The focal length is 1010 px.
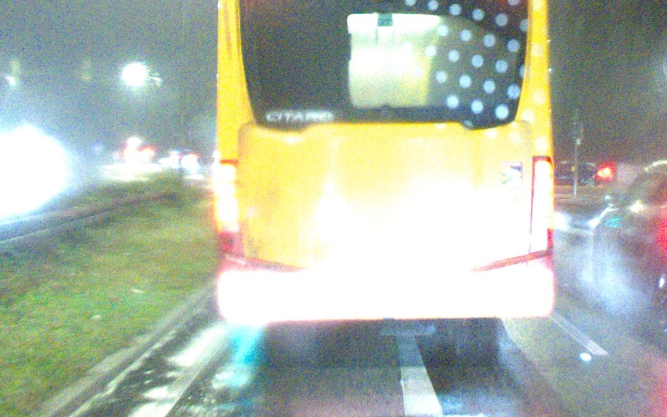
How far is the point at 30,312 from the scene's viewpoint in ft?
30.5

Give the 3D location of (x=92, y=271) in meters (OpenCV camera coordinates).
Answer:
(-2.88, 0.72, 12.37)

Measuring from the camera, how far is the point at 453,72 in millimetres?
7103

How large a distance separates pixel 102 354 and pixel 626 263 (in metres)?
5.19

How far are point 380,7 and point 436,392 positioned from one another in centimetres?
260

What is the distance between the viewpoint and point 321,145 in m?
7.10

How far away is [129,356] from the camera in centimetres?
795

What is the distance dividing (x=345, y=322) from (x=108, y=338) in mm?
2428

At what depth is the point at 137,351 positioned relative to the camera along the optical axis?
26.5 feet

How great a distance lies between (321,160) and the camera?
7114 mm

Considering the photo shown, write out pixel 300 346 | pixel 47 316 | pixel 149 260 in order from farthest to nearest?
pixel 149 260
pixel 47 316
pixel 300 346

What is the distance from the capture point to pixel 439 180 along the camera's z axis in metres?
7.13

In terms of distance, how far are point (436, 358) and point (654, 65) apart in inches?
203

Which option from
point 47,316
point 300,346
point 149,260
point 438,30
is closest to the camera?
point 438,30

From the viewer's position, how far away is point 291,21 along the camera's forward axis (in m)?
7.10

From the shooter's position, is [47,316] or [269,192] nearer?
[269,192]

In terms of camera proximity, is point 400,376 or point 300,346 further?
point 300,346

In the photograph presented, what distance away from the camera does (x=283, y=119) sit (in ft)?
23.4

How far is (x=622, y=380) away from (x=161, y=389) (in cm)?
321

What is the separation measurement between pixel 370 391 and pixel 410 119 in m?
1.82

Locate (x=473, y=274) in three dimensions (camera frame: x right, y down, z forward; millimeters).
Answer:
(990, 447, 7136)

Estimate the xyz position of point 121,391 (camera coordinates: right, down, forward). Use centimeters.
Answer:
(-143, 117, 701)

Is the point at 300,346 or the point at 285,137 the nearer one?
the point at 285,137
